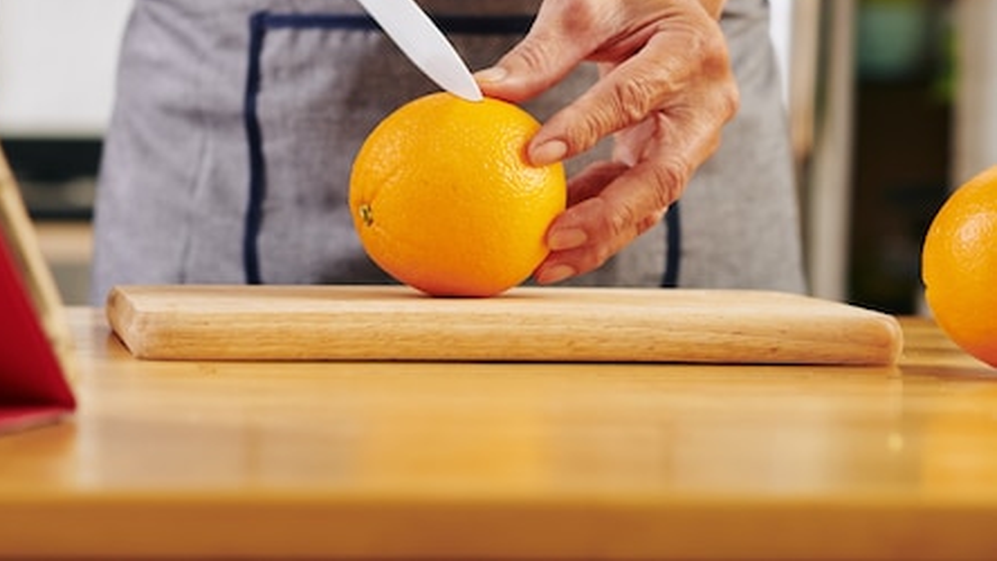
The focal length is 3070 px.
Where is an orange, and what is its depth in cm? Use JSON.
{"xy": [454, 196], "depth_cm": 118.5}
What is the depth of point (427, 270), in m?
1.194
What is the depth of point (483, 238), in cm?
118.0
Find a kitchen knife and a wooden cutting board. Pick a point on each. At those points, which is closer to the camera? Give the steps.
Kitchen knife: pixel (396, 16), depth ≈ 127.9 cm
Wooden cutting board: pixel (499, 326), depth ≈ 113.1 cm
Comparison: 113.1 < 127.9
Closer to the camera: wooden cutting board
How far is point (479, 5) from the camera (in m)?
1.494
